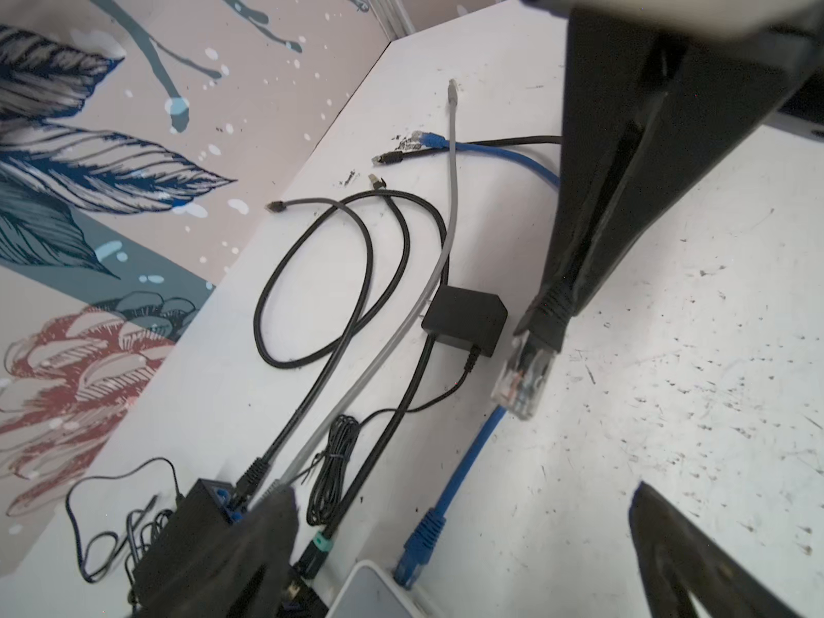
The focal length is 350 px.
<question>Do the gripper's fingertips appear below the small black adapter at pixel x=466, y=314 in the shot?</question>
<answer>Yes.</answer>
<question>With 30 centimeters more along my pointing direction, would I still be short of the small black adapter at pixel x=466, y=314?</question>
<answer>No.</answer>
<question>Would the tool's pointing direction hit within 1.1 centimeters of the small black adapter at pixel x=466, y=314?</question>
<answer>No.</answer>
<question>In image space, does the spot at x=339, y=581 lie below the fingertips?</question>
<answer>Yes.</answer>
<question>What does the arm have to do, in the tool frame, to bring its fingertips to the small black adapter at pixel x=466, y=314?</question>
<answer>Right by 0.8 centimeters, down by 2.5 centimeters, forward by 14.5 centimeters.</answer>
